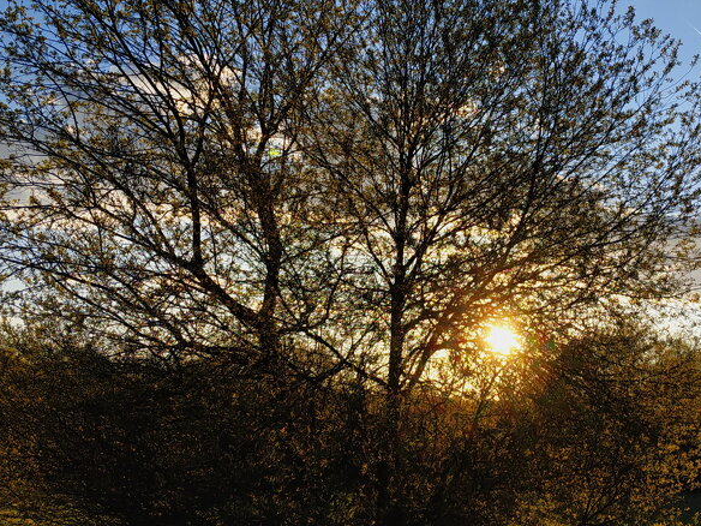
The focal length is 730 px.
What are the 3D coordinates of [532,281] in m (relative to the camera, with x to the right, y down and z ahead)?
(2.26, 0.23, 8.87)

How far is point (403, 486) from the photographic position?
8.46 m

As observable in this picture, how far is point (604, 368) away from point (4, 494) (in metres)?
9.26

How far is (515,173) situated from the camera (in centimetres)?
912

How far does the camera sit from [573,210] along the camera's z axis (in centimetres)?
911

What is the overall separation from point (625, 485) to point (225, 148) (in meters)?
6.45

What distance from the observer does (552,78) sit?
9308 millimetres

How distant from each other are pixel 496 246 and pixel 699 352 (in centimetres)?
301

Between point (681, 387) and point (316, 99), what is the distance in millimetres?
5850

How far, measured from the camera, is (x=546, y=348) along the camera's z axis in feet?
28.6

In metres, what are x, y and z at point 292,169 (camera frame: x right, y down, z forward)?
(-0.71, -1.15, 8.95)

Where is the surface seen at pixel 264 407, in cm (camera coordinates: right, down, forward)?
(-93, 158, 806)

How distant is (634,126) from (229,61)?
17.4 feet

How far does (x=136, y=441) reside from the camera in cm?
824

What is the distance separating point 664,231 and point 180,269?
6.03 metres

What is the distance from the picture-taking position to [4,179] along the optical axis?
8.60 meters

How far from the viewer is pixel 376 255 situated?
29.3 ft

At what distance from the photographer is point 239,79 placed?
9179 mm
